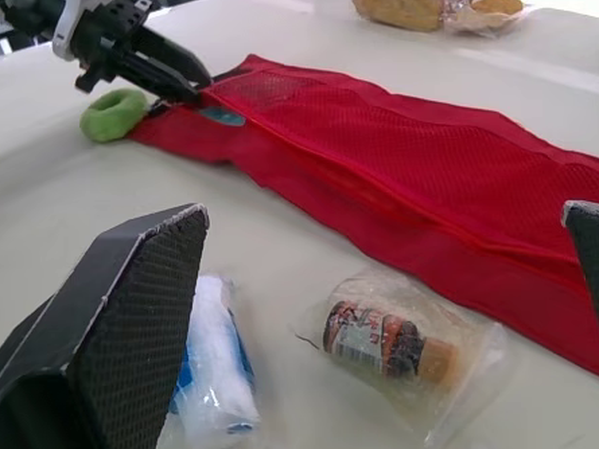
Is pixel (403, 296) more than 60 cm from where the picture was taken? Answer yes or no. No
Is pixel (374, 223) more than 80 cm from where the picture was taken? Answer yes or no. No
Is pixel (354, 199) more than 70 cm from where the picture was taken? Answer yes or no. No
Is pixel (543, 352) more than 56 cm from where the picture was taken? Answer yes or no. No
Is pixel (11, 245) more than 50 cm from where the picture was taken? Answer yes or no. No
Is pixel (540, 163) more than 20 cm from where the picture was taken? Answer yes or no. Yes
